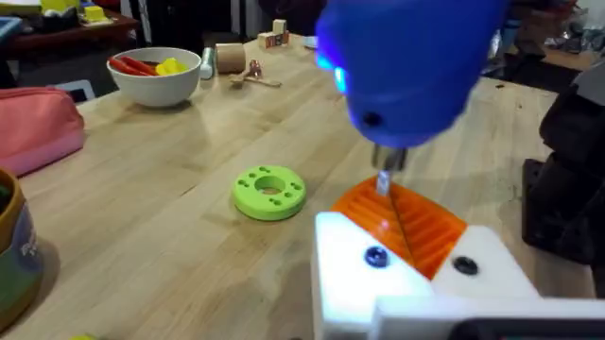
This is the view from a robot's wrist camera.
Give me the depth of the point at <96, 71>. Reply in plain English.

Somewhere near 287.3 cm.

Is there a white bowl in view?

Yes.

